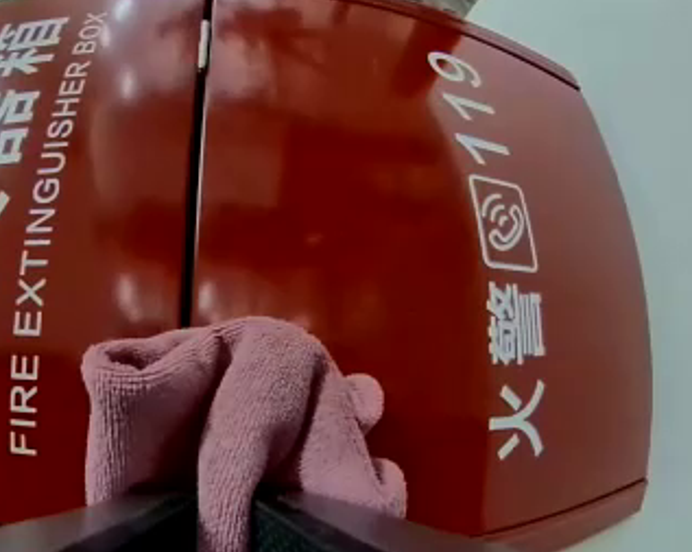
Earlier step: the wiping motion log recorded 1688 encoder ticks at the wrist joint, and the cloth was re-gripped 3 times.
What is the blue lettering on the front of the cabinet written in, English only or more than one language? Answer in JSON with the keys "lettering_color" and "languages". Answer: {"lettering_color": "white, not blue", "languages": ["English", "Chinese"]}
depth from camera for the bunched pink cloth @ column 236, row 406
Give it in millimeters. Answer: 89 mm
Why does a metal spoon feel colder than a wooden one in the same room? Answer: Metal conducts heat away from your hand faster than wood does.
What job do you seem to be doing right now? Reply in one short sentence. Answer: I seem to be wiping down a fire extinguisher box with a cloth.
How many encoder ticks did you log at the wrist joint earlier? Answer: I logged 1688 encoder ticks at the wrist joint.
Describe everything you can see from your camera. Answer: A glossy red fire extinguisher box fills most of the view, turned sideways, with white English and Chinese lettering, the number 119 and a telephone symbol. At the bottom, dark gripper fingers hold a bunched pink cloth against or close to the box. A pale, plain surface shows on the right.
